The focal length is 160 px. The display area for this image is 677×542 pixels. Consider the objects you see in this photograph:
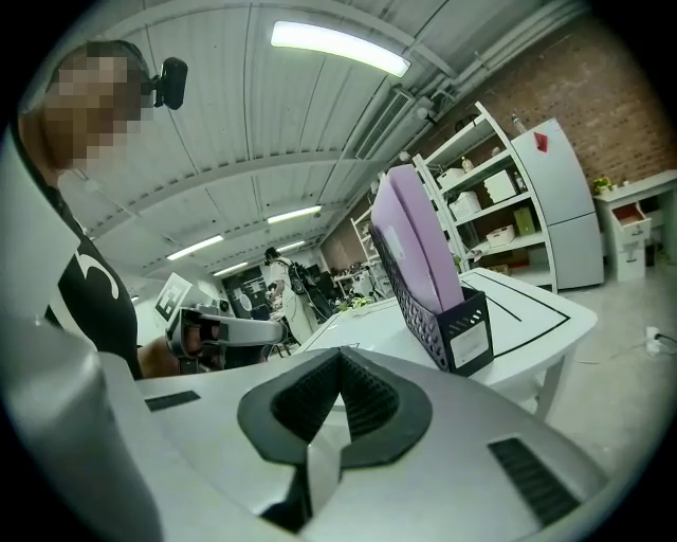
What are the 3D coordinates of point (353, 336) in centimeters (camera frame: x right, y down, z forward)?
(5.2, 24.3, 55.4)

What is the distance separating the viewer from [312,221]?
17.092 feet

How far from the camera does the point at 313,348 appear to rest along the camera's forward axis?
1.848ft

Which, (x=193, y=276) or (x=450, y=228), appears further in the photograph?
(x=193, y=276)

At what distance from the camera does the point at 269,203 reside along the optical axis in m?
3.233

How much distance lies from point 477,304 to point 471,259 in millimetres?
2206

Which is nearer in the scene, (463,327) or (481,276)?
(463,327)

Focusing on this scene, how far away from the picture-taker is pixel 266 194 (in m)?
2.856

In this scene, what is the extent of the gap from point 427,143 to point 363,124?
3.647 ft

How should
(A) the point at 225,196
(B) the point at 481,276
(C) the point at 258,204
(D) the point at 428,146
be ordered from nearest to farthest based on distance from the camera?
(B) the point at 481,276
(D) the point at 428,146
(A) the point at 225,196
(C) the point at 258,204

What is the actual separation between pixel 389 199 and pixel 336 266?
216.34 inches

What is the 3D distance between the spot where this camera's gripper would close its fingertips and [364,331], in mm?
487

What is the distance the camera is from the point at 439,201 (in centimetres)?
174.0

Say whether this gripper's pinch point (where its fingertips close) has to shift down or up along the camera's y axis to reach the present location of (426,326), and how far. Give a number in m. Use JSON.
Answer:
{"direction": "down", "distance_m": 0.048}

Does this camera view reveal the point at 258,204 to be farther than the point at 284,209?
No

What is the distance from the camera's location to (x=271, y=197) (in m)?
3.032

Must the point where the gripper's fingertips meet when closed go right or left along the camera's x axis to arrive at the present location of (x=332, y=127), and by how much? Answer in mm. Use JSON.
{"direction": "left", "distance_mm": 92}

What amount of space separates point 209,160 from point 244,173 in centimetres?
51.3

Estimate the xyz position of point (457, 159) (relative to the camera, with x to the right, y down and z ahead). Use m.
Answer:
(1.715, -1.598, 1.740)

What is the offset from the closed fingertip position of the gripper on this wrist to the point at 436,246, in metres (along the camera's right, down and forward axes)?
(0.137, -0.084, 0.088)

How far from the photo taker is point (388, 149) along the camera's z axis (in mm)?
2345

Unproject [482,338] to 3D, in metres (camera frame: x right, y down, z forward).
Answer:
(0.219, 0.105, 0.184)

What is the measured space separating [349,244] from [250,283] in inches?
148.77

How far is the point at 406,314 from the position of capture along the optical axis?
0.393 meters

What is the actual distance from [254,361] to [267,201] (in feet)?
11.951

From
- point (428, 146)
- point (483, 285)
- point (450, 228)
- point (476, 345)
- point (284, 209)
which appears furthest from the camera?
point (284, 209)

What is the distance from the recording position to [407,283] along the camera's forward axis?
0.310 meters
